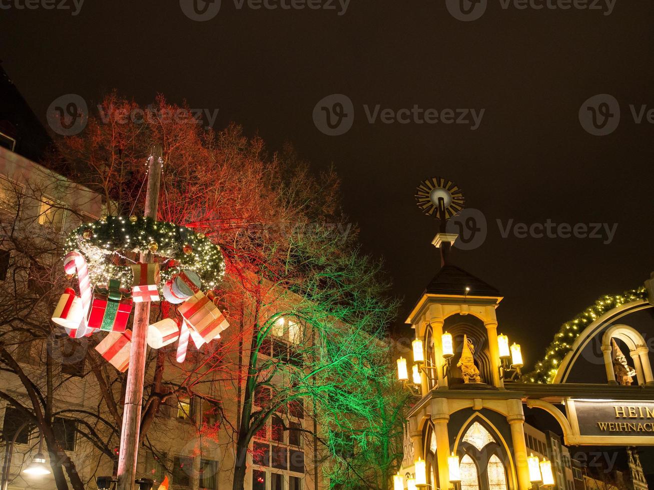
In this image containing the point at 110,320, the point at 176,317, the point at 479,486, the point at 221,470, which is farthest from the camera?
the point at 221,470

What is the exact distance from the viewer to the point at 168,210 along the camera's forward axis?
1670 centimetres

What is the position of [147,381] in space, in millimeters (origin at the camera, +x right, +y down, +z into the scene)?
(-5082, 3857, 18750)

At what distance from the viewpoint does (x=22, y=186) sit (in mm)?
17688

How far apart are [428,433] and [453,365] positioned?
5.27ft

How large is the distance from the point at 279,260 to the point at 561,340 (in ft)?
25.7

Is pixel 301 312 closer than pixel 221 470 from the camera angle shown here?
Yes

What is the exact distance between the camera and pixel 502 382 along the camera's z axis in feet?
43.7

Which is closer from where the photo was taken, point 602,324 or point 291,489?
point 602,324

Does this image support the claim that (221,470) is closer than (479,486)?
No

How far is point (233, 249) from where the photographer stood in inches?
683

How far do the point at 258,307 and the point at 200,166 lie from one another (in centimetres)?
420

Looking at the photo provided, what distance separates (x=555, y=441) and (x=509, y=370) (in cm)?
319

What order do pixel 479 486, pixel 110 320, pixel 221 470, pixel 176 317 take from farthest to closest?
pixel 221 470 > pixel 176 317 > pixel 479 486 > pixel 110 320

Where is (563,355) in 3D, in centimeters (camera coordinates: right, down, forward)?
(522, 244, 1461)

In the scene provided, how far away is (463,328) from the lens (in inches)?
564

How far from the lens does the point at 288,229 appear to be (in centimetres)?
1877

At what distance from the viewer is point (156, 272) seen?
28.3 feet

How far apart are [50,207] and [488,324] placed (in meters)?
10.6

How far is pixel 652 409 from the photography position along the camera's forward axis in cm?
1410

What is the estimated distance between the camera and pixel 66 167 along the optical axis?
1919 cm

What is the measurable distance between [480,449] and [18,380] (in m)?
13.0

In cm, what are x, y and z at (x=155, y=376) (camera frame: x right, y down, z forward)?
(-396, 305, 1531)
